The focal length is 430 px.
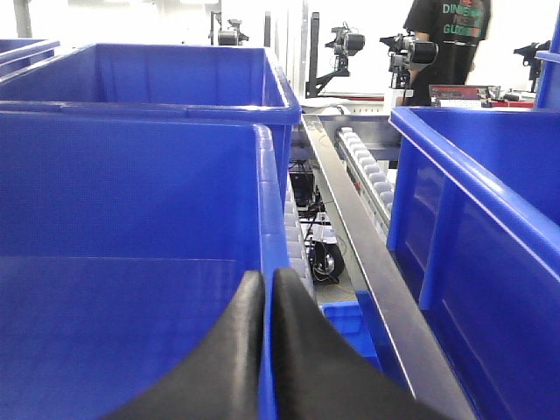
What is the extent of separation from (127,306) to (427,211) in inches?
11.97

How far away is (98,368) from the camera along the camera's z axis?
0.348 metres

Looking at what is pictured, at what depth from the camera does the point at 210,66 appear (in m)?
0.861

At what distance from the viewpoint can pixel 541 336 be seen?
0.262 m

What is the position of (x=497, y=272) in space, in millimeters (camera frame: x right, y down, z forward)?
(162, 58, 310)

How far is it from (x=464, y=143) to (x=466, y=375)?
0.798 feet

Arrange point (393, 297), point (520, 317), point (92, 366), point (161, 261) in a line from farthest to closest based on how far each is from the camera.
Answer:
point (161, 261), point (393, 297), point (92, 366), point (520, 317)

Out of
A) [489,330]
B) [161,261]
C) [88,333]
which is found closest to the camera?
[489,330]

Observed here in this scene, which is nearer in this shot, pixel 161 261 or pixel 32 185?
pixel 32 185

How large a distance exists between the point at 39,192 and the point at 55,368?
6.98 inches

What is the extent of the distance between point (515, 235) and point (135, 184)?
337 mm

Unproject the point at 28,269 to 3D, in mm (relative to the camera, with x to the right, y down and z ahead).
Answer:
(-254, 83, 456)

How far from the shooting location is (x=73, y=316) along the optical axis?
401 mm

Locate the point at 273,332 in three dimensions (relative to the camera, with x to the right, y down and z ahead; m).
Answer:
(0.001, 0.036, 0.109)

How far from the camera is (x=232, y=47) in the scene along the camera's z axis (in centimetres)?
85.6

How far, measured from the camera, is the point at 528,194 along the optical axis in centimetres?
51.1

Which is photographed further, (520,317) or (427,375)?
(427,375)

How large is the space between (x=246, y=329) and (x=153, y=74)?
0.844 metres

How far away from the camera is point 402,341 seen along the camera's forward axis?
368 mm

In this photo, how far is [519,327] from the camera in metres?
0.286

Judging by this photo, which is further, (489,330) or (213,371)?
(489,330)

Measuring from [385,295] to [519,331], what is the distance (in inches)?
5.83

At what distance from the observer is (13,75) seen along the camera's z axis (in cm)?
54.8
